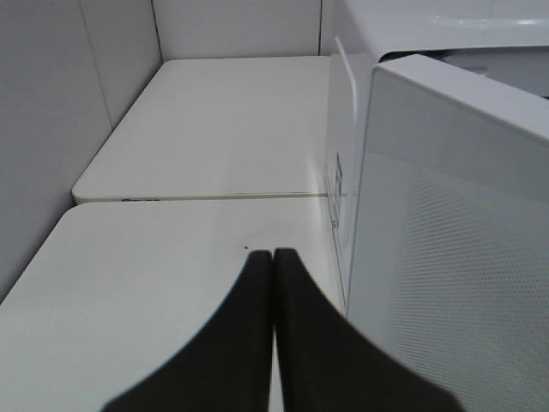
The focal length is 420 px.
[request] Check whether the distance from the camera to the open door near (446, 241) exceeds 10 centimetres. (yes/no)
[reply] Yes.
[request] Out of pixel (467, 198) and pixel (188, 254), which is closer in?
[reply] Pixel (467, 198).
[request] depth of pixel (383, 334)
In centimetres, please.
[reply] ~30.4 centimetres.
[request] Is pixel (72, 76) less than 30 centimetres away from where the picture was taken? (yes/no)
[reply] No.
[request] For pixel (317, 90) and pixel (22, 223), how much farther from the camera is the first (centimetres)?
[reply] ~40.3 centimetres.
